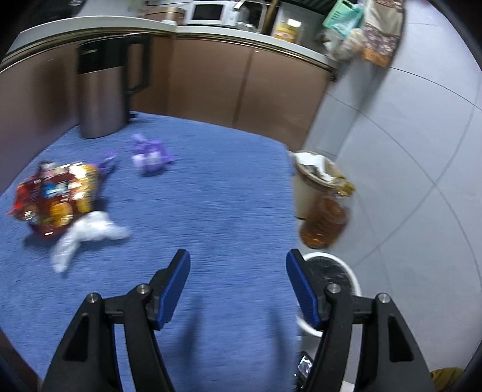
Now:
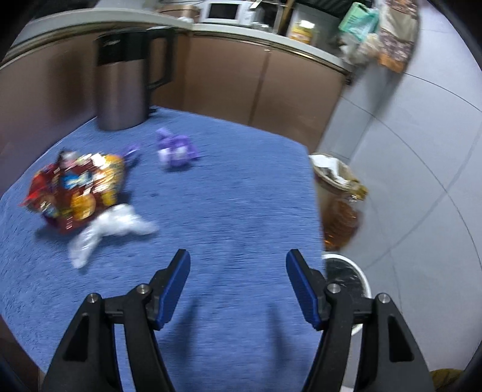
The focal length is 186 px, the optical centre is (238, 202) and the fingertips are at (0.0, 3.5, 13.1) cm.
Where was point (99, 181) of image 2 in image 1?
[75, 189]
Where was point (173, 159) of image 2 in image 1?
[147, 164]
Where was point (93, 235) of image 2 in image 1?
[72, 242]
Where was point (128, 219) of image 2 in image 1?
[102, 225]
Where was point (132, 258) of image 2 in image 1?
[107, 262]
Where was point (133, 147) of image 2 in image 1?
[110, 154]
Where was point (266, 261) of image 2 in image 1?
[236, 264]
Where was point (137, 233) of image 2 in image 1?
[111, 238]
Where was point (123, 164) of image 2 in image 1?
[97, 172]
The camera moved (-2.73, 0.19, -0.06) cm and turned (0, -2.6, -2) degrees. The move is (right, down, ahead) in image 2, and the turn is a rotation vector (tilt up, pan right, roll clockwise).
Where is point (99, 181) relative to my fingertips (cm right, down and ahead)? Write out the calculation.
Same point in image 1: (75, 189)
Lens distortion: too large to triangulate
Depth ≈ 15.6 cm
Right of the camera ≈ -14.8 cm
Down from the camera ≈ -2.3 cm
Offset = (right, down, depth) − fingertips = (-14.8, -2.3, 15.6) − (0.0, 3.5, 13.1) = (-14.8, -5.8, 2.5) cm
Is that point where the fingertips would close? no
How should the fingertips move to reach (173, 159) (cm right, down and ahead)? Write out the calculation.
Same point in image 1: (147, 164)
Lens distortion: too large to triangulate
Depth ≈ 26.3 cm
Right of the camera ≈ -9.9 cm
Down from the camera ≈ -6.6 cm
Offset = (right, down, depth) − fingertips = (-9.9, -6.6, 26.3) − (0.0, 3.5, 13.1) = (-9.9, -10.1, 13.2) cm
Is that point where the fingertips would close? no
